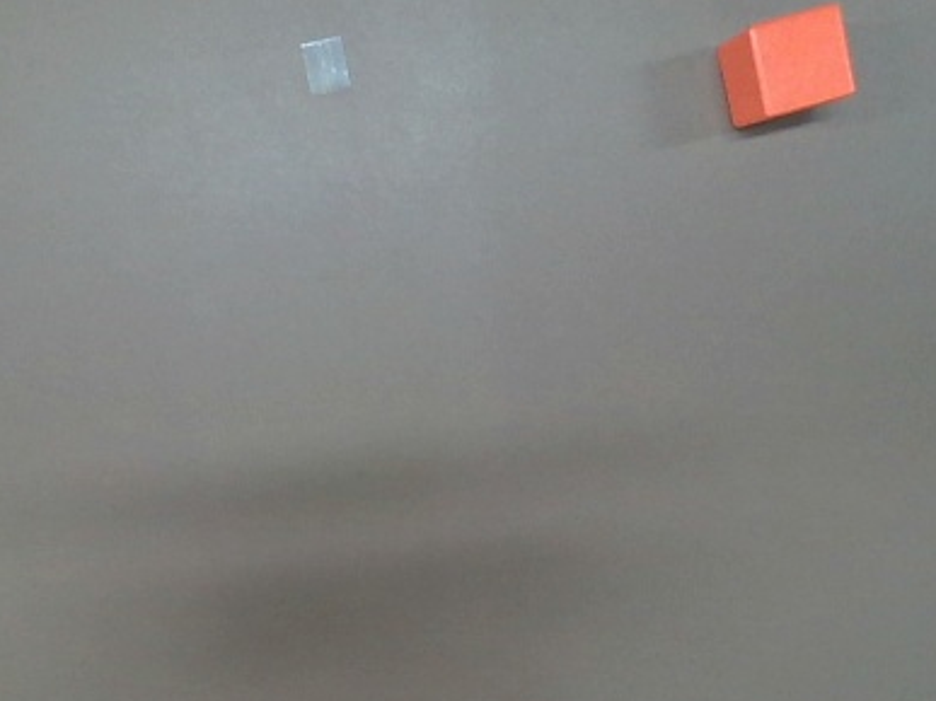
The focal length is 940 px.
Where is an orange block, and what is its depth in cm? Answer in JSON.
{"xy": [787, 61], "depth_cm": 50.6}
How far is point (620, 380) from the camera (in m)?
0.57
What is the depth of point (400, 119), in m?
0.56
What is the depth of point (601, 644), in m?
0.60
